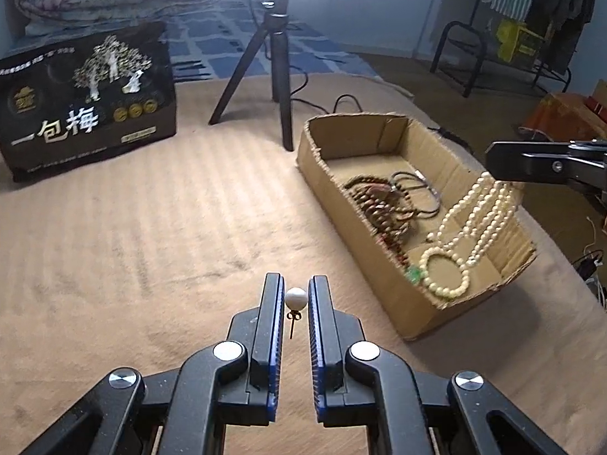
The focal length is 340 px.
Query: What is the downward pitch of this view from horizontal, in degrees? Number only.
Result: 46
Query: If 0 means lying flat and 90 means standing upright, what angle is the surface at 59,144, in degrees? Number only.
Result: 88
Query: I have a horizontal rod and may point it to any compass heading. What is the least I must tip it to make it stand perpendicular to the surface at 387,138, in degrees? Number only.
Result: 5
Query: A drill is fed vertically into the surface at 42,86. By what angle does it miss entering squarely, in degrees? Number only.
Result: 66
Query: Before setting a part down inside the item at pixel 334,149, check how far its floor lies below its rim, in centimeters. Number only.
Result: 6
